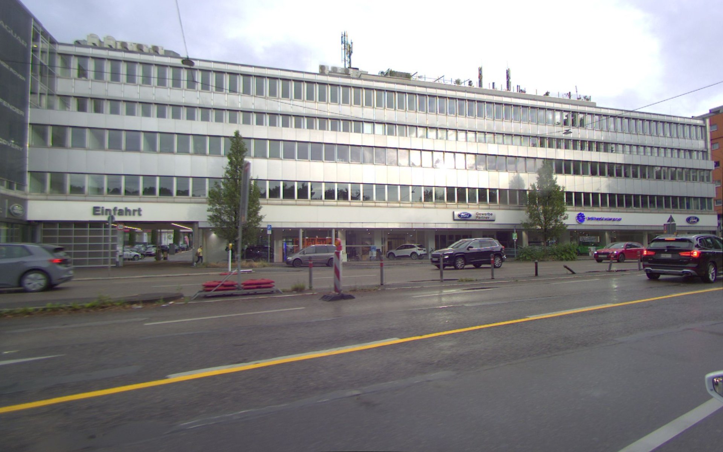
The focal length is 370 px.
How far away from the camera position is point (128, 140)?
33108 mm

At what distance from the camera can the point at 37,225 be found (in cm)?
2838

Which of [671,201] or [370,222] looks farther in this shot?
[671,201]

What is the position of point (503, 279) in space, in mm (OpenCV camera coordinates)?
(4736, 1658, 12635)

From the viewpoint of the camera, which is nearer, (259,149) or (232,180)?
(232,180)

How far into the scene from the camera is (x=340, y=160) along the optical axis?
34.7 m

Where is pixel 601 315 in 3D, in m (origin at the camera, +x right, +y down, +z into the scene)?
(4.35, 1.53, 6.80)

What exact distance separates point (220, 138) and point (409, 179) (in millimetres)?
17691

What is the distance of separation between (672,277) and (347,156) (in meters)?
26.4

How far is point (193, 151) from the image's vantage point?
31.1m

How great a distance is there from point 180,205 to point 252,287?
2420cm

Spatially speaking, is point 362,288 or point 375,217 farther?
point 375,217

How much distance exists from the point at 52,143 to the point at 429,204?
31800 millimetres

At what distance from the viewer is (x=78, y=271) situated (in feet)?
40.2

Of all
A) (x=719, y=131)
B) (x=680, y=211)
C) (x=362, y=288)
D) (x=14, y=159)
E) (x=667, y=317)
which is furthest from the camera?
(x=719, y=131)

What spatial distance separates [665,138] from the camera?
52.1 meters

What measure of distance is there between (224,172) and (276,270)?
12.8m

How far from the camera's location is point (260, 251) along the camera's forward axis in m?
32.7

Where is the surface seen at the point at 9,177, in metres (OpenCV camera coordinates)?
(-25.10, -3.51, 26.27)

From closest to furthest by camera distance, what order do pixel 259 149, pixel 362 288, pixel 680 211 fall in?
pixel 362 288 → pixel 259 149 → pixel 680 211

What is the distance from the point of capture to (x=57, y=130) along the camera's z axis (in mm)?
31226

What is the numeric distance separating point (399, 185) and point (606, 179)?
2560cm

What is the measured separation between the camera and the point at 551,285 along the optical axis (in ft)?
36.6
